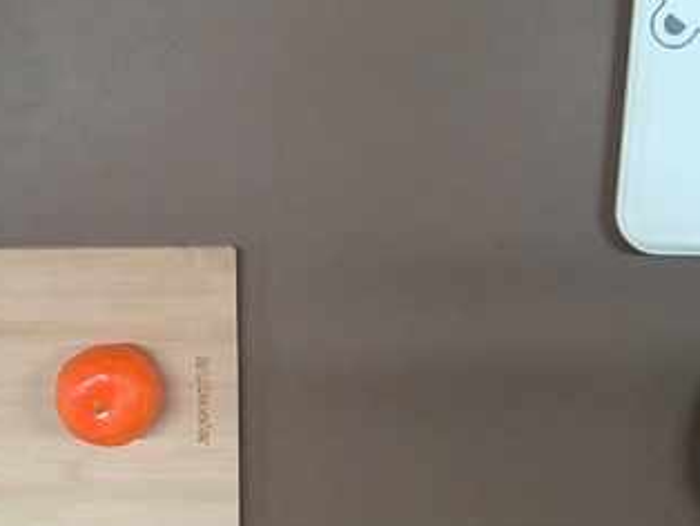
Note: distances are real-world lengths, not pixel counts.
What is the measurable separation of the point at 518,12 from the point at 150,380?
38.5cm

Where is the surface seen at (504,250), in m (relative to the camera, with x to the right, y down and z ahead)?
(0.117, -0.009, 0.686)

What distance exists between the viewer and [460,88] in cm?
66.6

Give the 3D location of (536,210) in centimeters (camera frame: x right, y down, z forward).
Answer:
(14.0, -4.0, 68.5)

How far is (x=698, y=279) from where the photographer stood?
70.7 cm

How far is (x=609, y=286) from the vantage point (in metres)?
0.699

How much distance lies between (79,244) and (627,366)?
17.32 inches

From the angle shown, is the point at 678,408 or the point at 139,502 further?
the point at 678,408

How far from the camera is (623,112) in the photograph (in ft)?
2.238

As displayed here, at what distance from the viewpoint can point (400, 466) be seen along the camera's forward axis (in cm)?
69.8

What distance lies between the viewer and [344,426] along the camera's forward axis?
689 mm

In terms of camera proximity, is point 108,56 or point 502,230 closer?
point 108,56

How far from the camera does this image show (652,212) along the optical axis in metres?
0.692

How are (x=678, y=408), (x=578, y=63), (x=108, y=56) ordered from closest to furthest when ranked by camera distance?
(x=108, y=56) → (x=578, y=63) → (x=678, y=408)

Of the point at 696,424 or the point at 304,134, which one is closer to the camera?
the point at 304,134

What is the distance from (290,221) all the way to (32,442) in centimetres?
26.5

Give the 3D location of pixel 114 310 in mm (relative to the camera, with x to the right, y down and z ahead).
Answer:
(-180, 37, 644)

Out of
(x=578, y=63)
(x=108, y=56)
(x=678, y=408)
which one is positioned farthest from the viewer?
(x=678, y=408)

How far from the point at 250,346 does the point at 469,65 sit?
0.270 metres

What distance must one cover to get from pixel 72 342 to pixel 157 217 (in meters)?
0.116

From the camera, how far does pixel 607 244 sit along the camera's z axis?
27.34 inches

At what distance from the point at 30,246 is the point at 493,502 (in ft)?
1.380

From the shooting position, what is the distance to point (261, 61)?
2.120 feet
